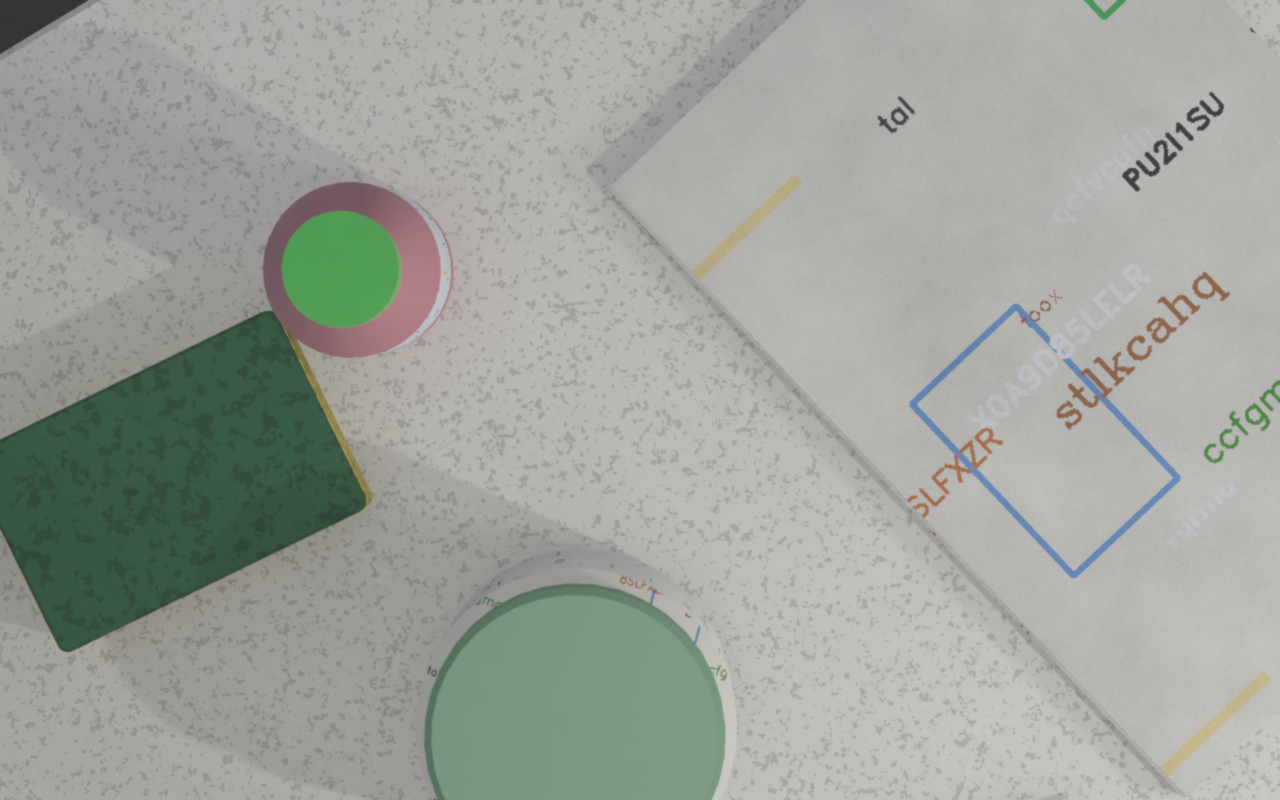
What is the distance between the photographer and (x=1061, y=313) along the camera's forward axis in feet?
3.315

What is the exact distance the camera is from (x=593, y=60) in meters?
1.018

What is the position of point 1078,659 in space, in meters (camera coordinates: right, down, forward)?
(0.124, 0.074, 1.014)

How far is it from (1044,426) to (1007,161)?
0.076 m

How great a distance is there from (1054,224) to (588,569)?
0.173 metres

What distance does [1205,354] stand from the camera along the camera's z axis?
39.79 inches

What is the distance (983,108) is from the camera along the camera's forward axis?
1.009 m

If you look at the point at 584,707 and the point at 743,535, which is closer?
the point at 584,707

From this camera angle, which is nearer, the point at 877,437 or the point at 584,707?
the point at 584,707

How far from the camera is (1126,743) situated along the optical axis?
102.4 centimetres

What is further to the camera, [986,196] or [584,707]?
[986,196]

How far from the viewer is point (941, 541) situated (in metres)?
1.014

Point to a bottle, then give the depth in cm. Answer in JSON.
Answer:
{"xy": [357, 270], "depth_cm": 91.6}

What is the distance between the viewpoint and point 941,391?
3.318ft

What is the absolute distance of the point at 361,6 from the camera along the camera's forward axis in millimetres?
1018

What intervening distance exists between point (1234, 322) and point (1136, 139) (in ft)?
0.193

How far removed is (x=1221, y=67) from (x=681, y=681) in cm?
24.1

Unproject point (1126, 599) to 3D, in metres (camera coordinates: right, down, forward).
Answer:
(0.138, 0.057, 1.013)
